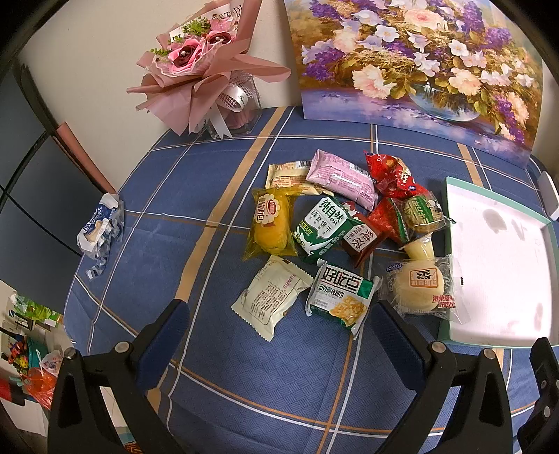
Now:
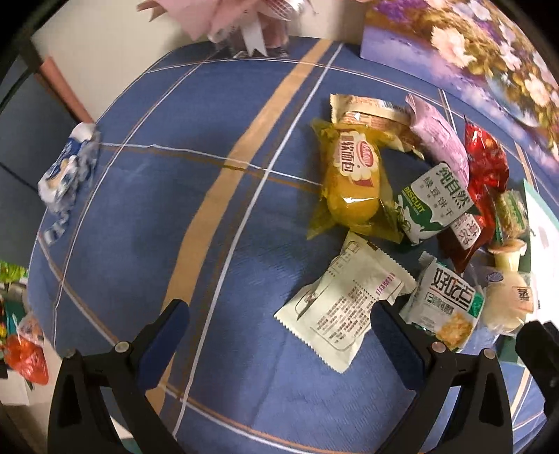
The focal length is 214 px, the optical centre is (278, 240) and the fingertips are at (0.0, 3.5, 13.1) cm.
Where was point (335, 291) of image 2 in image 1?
[258, 288]
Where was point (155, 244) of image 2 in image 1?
[166, 277]
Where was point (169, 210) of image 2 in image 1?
[175, 255]
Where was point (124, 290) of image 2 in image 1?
[148, 307]
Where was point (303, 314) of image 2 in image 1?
[244, 304]
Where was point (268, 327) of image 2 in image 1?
[227, 315]
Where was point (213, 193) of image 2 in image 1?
[199, 243]
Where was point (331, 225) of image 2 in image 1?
[258, 252]
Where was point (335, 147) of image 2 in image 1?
[256, 207]
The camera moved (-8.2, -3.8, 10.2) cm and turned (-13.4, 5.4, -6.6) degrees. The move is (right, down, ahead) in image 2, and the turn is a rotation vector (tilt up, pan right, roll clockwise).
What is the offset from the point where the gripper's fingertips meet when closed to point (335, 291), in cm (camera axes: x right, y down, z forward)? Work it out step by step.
In image 1: (258, 288)
Lens distortion: small
With the camera's turn undone = (258, 288) rotated by (13.4, -5.4, 6.6) degrees = (236, 234)
Shift in x = 236 − 335 = -99 px
Pixels from centre = 236 − 278 = -42 px
Depth = (focal length × move right − pixels from centre × move ahead) ÷ shift = (214 × (-8.2) − (-42) × 10.2) ÷ (-99) = (-1754.8 − (-428.4)) ÷ (-99) = -1326.4 ÷ (-99) = 13.4 cm
Right of the camera ≈ 3.7 cm
Down from the camera ≈ 3.4 cm
From the fingertips = (right, down, depth) − fingertips = (3.7, 3.4, 13.4) − (0.0, 3.5, 13.1) = (3.7, -0.1, 0.3) cm
Between the fingers? maybe
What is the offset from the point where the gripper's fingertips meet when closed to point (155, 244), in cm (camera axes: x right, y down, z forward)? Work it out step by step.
In image 1: (166, 277)
Lens distortion: too large to triangulate
Depth by eye ≈ 16.9 cm
Right of the camera ≈ -11.0 cm
Down from the camera ≈ 0.4 cm
From the fingertips = (right, down, depth) − fingertips = (-11.0, 0.4, 16.9) − (0.0, 3.5, 13.1) = (-11.0, -3.1, 3.8) cm
Between the fingers? no
